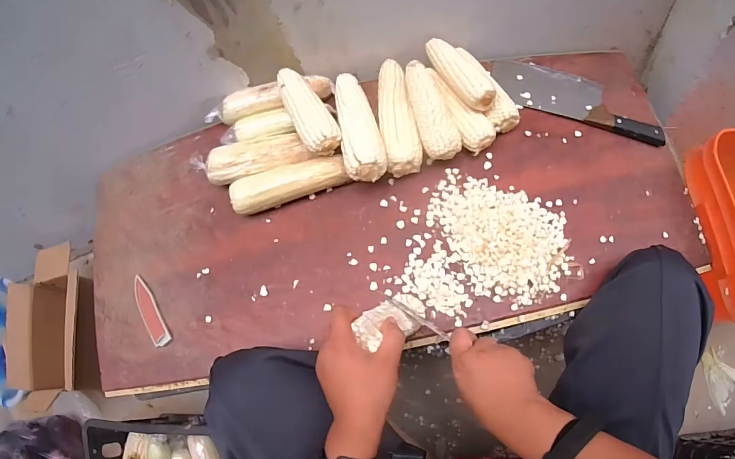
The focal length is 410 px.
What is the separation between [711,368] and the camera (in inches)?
24.50

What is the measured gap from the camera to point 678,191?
506 mm

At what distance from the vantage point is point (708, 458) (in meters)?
0.44

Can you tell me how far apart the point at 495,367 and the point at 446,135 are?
29.2cm

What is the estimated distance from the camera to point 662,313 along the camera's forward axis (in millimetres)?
350

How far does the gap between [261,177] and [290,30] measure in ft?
0.69

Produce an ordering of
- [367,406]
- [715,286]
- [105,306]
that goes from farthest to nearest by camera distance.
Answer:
[105,306], [715,286], [367,406]

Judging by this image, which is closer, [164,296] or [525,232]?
[525,232]

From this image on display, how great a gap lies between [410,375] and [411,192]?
0.38 meters

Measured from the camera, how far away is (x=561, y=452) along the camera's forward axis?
0.954 ft

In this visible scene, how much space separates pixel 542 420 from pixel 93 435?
75.2 centimetres

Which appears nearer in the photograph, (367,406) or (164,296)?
(367,406)

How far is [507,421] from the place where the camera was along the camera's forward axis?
1.080 feet

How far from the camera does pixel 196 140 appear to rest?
2.070 feet

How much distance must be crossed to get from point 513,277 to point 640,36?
0.53 metres

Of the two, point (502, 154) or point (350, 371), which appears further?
point (502, 154)

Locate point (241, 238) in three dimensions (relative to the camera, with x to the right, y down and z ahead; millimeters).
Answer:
(-179, 10, 563)

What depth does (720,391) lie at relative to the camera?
0.60 metres

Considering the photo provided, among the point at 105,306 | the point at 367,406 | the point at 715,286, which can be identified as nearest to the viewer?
the point at 367,406

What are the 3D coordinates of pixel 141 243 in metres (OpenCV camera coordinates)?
(-0.365, 0.012, 0.591)

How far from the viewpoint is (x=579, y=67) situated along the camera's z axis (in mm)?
573

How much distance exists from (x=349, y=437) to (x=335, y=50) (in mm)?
511

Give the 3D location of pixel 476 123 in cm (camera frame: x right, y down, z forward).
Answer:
(14.3, -14.5, 52.4)
